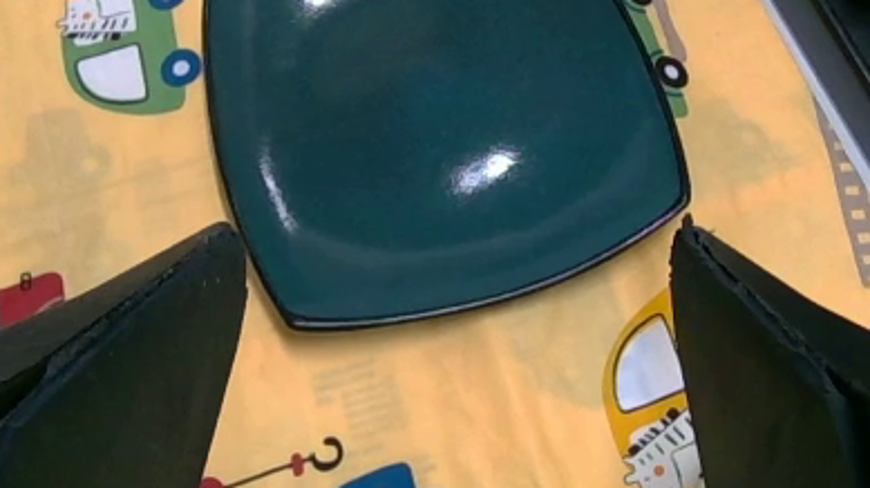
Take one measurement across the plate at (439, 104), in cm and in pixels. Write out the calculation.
Real size ≈ 18.6 cm
Edge pixels: (219, 171), (649, 58)
Size in pixels = √((649 − 219)² + (171 − 58)²) = 445 px
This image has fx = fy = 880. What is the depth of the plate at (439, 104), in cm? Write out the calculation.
Depth = focal length × real size ÷ size in pixels = 880 × 18.6 ÷ 445 = 36.8 cm
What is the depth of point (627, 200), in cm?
35.2
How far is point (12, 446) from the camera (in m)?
0.075
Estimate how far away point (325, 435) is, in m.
0.328
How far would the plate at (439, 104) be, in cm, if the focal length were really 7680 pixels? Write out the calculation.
Depth = focal length × real size ÷ size in pixels = 7680 × 18.6 ÷ 445 = 321.0 cm
